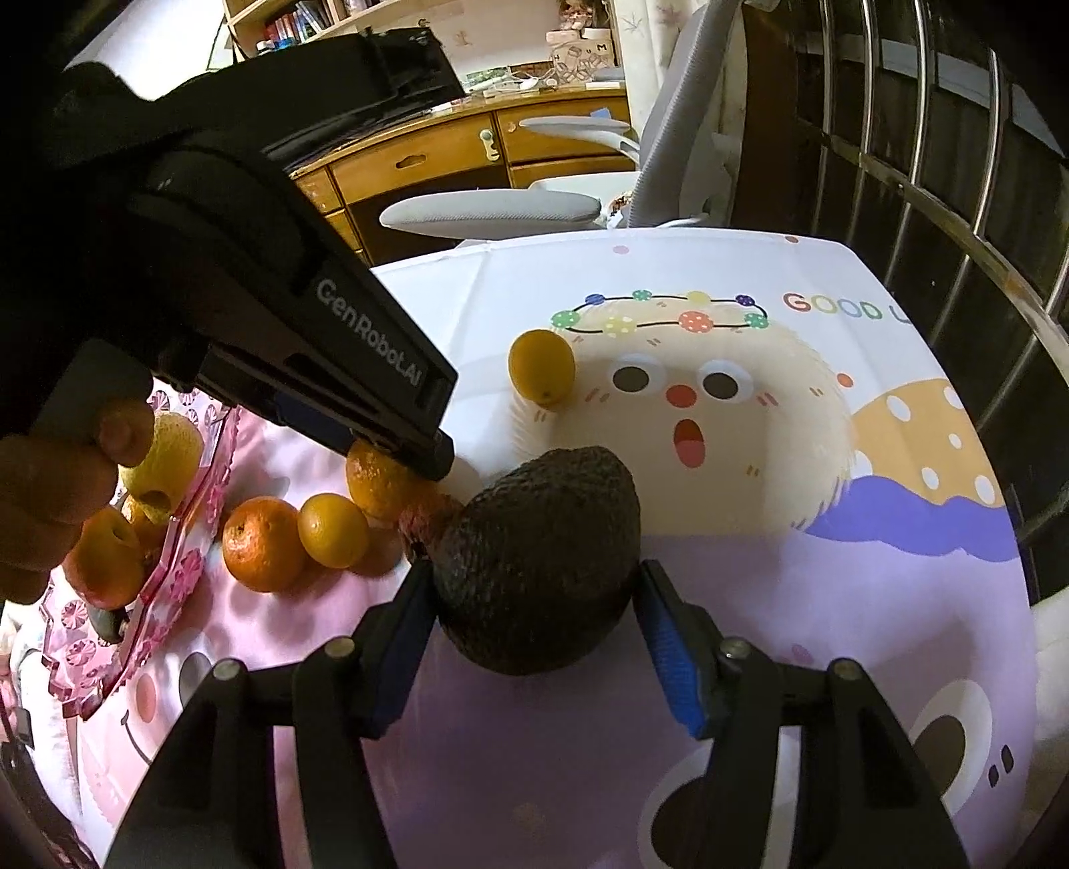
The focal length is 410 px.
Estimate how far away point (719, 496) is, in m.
0.151
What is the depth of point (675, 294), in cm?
22.7
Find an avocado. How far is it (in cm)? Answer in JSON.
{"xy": [536, 565], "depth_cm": 9.9}
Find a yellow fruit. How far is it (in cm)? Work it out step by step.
Pixel: (540, 357)
Edges: (541, 329), (541, 406)
Apparent size = 406 - 329 = 77 px
Actual size ≈ 3.5 cm
Depth = focal length * actual size / apparent size = 410 * 3.5 / 77 = 18.6 cm
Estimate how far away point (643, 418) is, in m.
0.178
